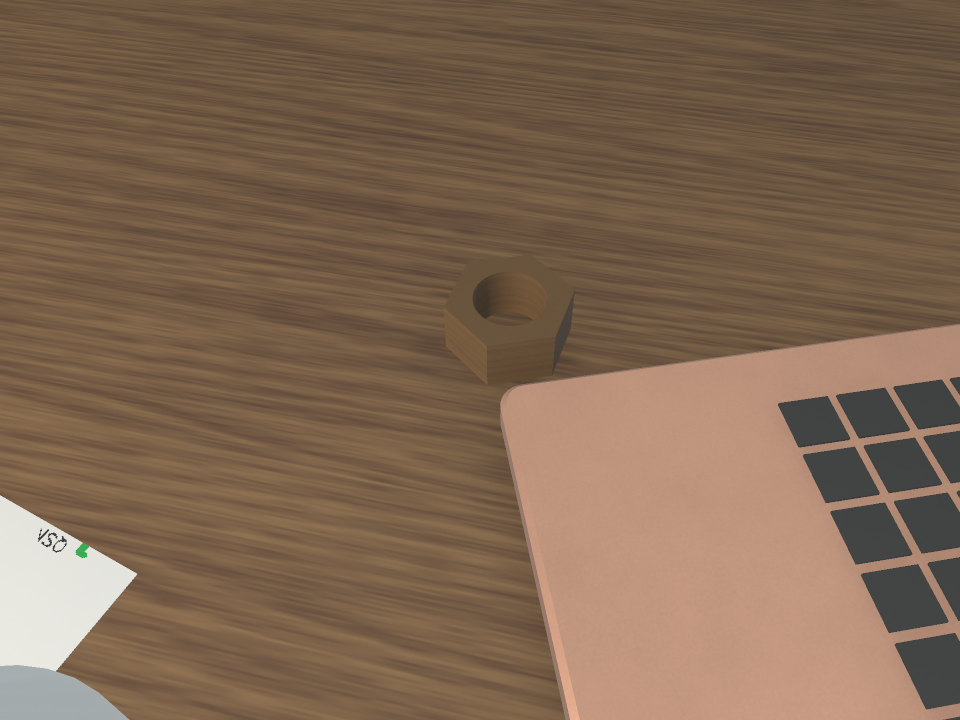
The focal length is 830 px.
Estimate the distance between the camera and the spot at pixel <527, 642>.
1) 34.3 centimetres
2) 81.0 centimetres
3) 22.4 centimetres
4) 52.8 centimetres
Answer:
3)
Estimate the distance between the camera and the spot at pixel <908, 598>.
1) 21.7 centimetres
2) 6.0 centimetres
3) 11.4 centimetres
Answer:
1)
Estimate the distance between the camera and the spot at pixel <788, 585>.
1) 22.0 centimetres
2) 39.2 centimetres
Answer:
1)
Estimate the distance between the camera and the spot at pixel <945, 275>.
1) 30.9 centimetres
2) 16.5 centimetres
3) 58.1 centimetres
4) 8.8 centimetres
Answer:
1)
